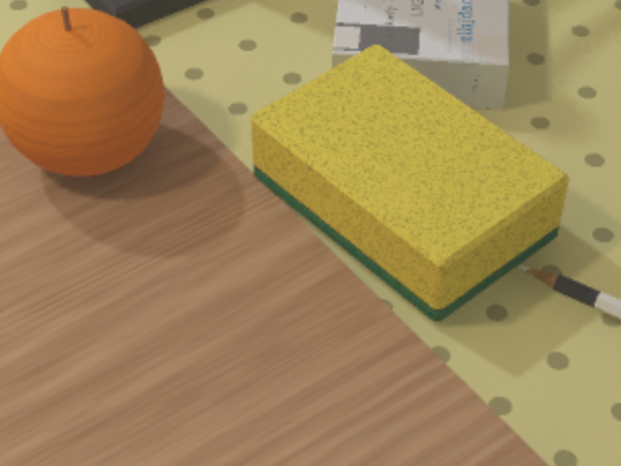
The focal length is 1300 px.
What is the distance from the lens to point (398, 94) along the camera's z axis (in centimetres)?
52.1

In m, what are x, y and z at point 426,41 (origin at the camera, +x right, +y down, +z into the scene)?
(0.050, -0.082, 0.560)

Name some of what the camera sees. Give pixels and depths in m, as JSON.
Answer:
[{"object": "sponge", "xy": [408, 180], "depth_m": 0.487}, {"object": "box", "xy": [430, 15], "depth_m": 0.573}]

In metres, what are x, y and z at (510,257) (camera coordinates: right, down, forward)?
(0.076, 0.009, 0.492)

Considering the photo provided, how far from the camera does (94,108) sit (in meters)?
0.495

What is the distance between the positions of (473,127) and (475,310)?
2.86 inches

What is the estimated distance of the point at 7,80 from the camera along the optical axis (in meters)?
0.500

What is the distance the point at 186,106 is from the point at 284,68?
0.051 meters

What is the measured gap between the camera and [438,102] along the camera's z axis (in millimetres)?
518

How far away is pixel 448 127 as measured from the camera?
50.8cm

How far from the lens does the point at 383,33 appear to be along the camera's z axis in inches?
22.19

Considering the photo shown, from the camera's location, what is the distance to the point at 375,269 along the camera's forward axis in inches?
19.50

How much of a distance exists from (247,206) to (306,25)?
0.123 meters

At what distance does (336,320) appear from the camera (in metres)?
0.483
